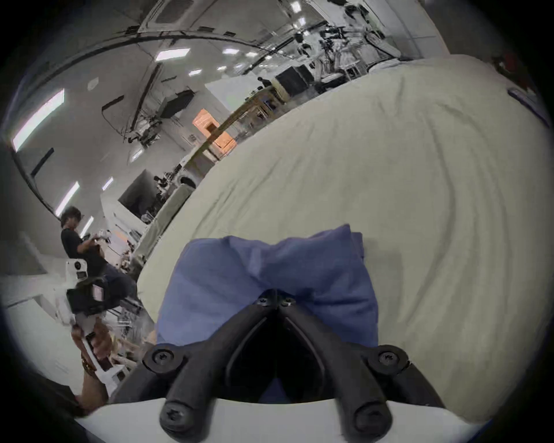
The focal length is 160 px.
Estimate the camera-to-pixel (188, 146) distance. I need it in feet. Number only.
22.0

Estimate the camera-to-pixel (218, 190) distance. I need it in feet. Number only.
1.8

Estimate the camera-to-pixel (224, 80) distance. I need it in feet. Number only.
18.2

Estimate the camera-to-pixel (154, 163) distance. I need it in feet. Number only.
18.8

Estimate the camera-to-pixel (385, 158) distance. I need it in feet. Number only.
0.5

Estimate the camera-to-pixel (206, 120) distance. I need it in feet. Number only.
20.1

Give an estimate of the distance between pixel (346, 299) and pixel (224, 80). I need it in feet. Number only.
29.4

